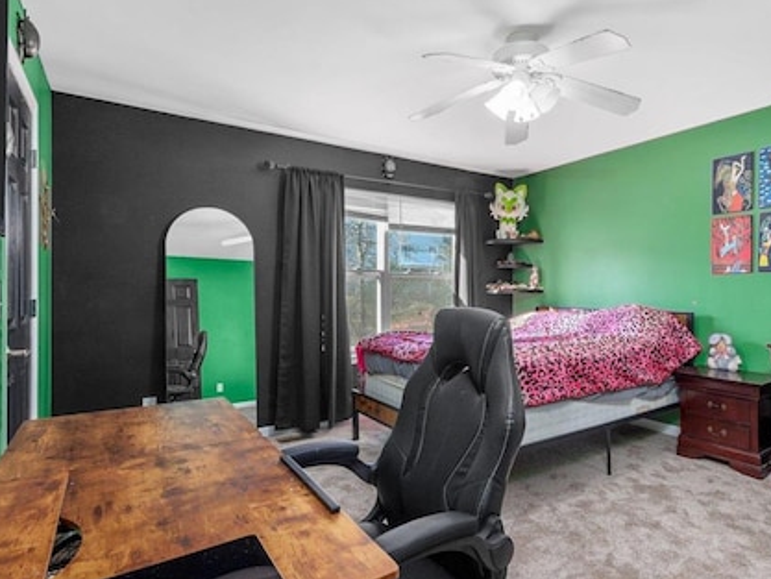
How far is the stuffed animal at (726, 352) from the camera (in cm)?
363.1
